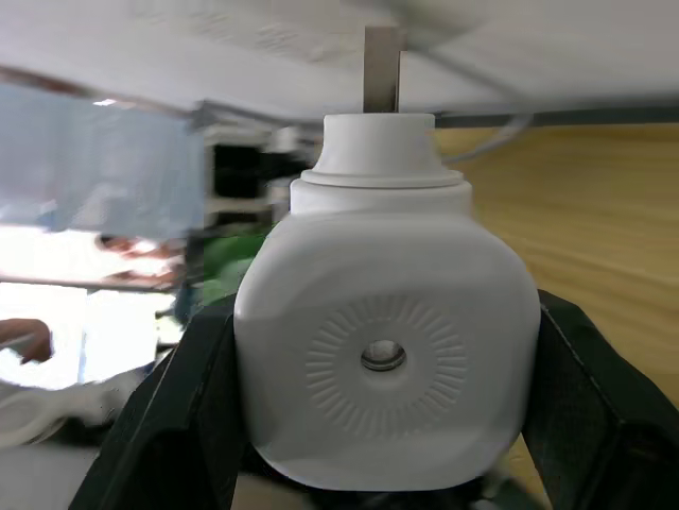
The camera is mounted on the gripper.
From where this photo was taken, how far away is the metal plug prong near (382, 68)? 87 mm.
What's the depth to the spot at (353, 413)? 79 mm.
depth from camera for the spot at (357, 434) 80 mm.
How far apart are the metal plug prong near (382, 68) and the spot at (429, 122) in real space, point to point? 18 mm.
